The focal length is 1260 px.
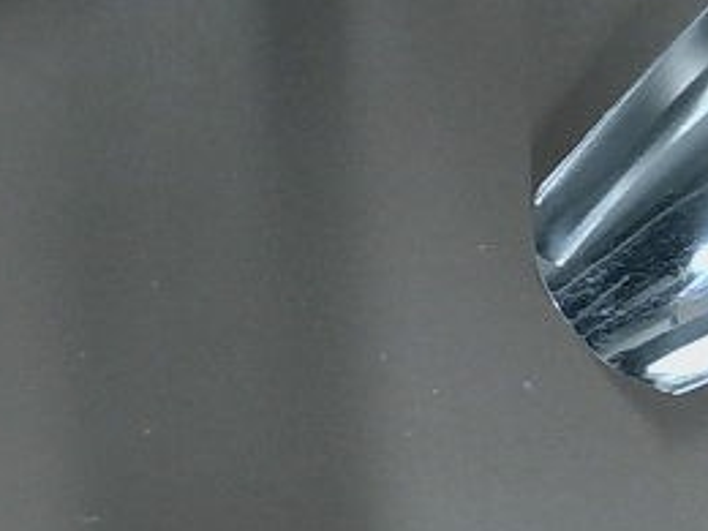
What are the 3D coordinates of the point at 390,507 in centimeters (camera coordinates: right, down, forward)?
(1.1, 7.2, 37.2)

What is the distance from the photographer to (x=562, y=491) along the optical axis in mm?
365

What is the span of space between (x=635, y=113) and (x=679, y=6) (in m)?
0.039

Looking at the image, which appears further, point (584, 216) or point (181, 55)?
point (181, 55)

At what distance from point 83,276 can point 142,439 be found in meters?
0.052

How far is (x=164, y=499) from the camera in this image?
38.2 centimetres

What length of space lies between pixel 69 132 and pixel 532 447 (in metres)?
0.167

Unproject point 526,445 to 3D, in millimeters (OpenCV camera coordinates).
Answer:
(51, 53, 367)

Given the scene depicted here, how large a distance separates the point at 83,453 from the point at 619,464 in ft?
0.529

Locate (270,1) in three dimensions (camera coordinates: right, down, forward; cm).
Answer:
(-2.4, -7.8, 38.2)

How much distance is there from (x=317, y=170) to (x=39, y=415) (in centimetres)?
11.2

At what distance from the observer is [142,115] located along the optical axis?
386mm

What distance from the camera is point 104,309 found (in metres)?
0.386

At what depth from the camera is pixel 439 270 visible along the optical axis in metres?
0.372

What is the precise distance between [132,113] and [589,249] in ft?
0.465

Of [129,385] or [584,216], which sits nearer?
[584,216]

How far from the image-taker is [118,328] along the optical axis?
385 millimetres

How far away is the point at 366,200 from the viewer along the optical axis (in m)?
0.376

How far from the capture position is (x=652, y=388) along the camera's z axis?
0.363m

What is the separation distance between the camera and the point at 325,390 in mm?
376
